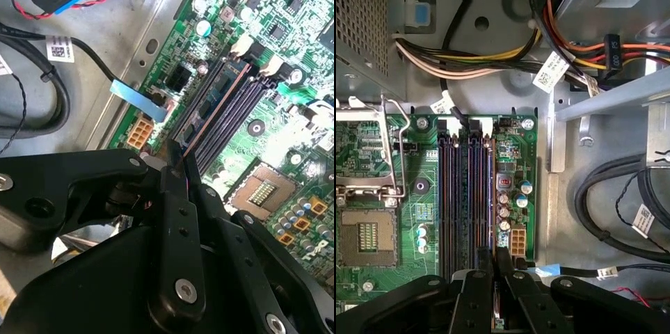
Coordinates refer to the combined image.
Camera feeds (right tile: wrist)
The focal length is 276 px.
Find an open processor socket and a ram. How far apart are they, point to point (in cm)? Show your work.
Open processor socket: at (366, 236), depth ≈ 19.3 cm
Ram: at (492, 202), depth ≈ 18.4 cm
Gap in the image plane ≈ 9.1 cm
Depth gap = 19.3 − 18.4 = 0.9 cm
Total distance = √(gap in the image plane² + depth gap²) = √(9.1² + 0.9²) = 9.1 cm
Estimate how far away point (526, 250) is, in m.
0.19
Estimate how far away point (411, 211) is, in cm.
19.2
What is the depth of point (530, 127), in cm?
18.7
